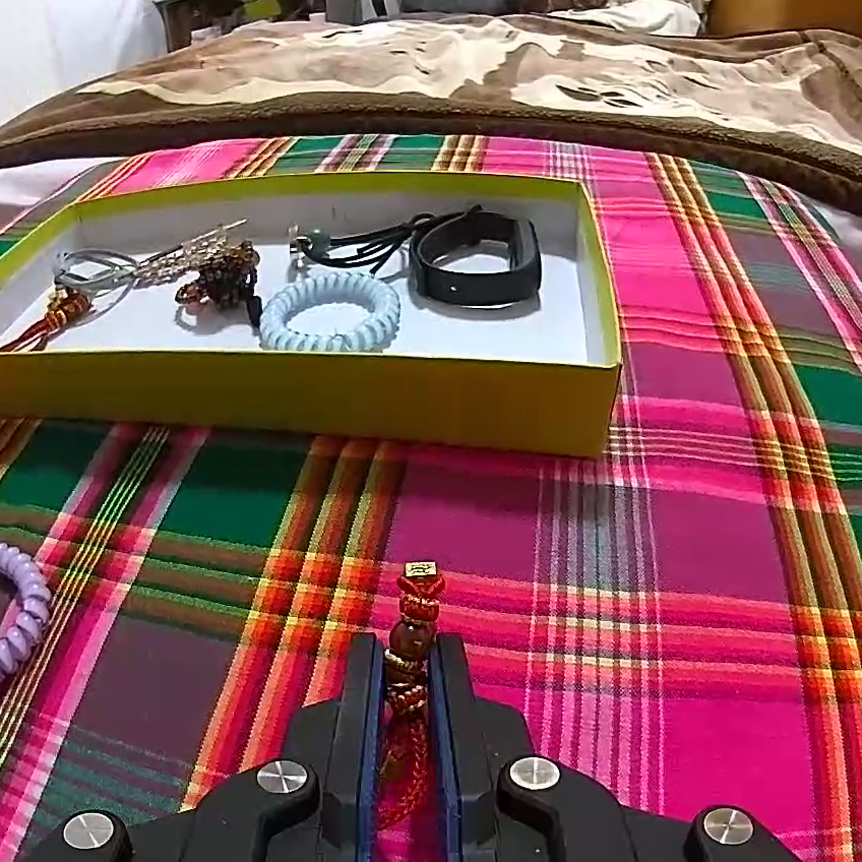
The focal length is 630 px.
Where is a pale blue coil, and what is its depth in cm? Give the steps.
Position in the image: (327, 289)
Endpoints: (262, 311), (401, 311)
Apparent size = 401 − 262 = 139 px
True size ≈ 5.2 cm
Distance from the camera = focal length × true size ÷ apparent size = 630 × 5.2 ÷ 139 = 23.6 cm
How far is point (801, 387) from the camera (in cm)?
19.6
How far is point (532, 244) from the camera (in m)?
0.233
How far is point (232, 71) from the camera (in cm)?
82.6
